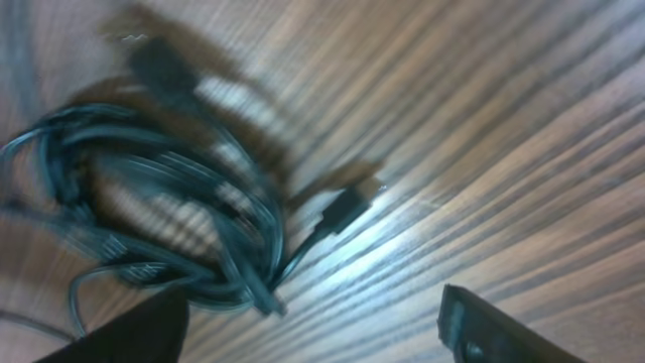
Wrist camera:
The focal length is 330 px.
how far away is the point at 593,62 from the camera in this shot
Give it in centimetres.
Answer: ~8.2 cm
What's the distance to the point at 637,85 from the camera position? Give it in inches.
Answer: ~3.3 in
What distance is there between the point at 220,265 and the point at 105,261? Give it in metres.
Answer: ~0.067 m
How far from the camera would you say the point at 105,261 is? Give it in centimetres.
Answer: ~16.9 cm
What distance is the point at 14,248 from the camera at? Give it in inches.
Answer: ~7.0 in
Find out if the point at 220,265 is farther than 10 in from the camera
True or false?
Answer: false
